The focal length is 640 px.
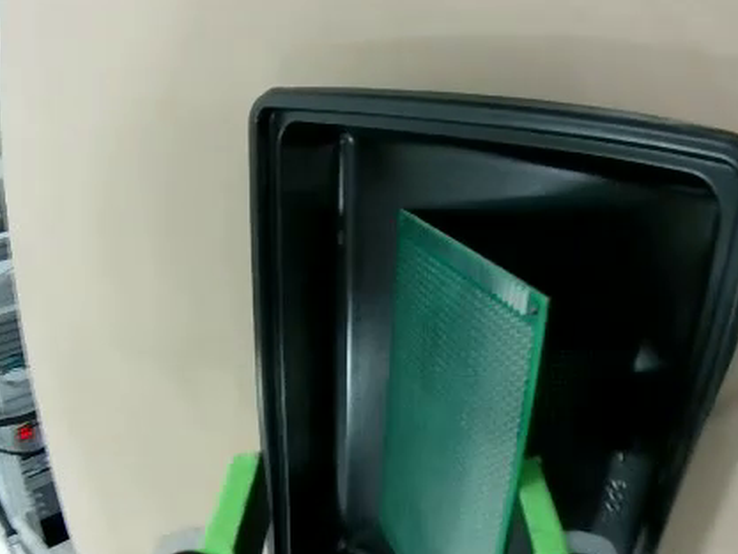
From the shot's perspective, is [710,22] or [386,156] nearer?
[710,22]

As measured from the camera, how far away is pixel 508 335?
0.135m

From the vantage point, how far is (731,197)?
102 mm

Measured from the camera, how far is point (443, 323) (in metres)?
0.166

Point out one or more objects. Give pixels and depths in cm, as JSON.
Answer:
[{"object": "ESD tray", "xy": [301, 312], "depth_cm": 20.3}]

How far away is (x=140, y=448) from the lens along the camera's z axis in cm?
35.5

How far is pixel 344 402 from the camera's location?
223 mm

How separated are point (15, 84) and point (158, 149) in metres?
0.206

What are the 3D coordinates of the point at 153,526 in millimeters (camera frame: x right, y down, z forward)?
(-143, 162, 375)

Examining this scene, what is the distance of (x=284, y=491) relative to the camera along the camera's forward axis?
21.9 cm

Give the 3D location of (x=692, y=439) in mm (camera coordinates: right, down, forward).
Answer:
(67, 33, 115)

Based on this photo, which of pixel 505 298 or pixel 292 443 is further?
pixel 292 443

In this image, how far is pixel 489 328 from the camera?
14.3cm

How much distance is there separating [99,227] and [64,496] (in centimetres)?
30.8

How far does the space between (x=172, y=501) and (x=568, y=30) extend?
32.3 centimetres

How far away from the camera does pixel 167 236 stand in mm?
280

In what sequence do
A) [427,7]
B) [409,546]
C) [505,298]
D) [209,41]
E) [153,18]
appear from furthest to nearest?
[153,18]
[209,41]
[409,546]
[427,7]
[505,298]
